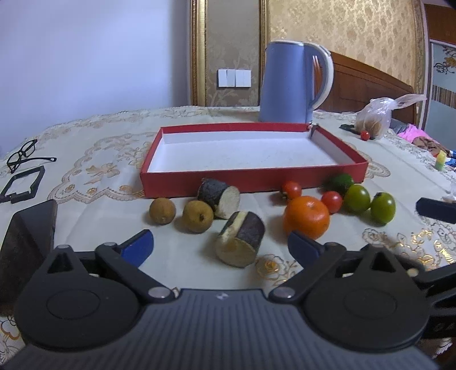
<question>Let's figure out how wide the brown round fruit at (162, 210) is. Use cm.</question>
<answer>3</answer>
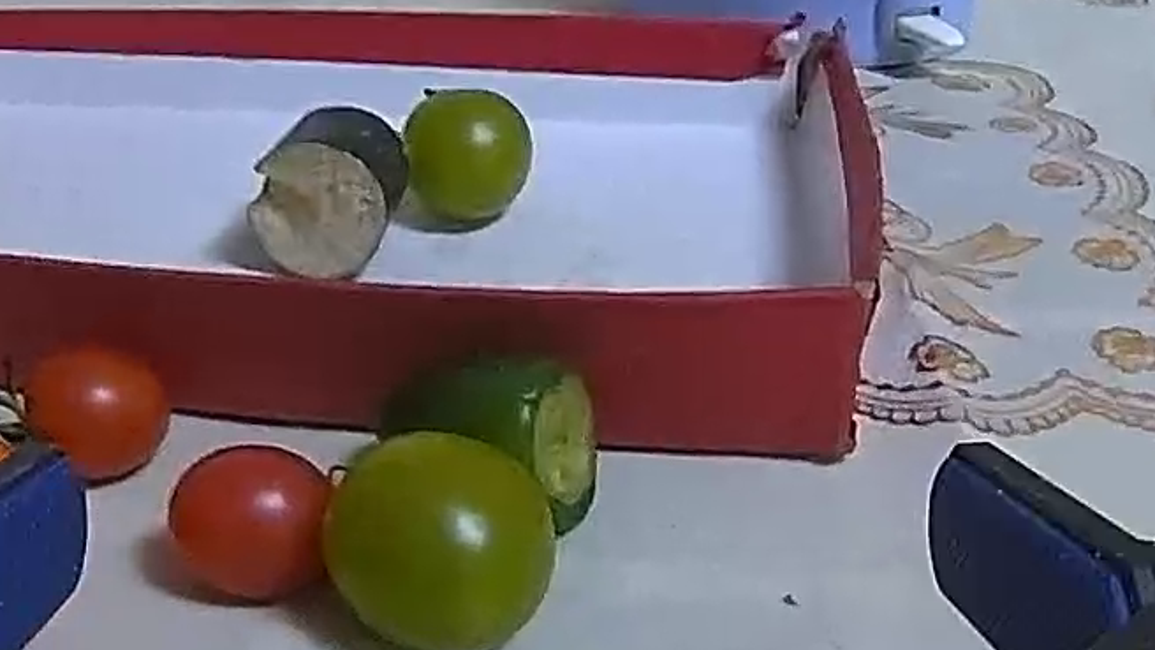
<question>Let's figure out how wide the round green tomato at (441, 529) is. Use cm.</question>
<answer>3</answer>
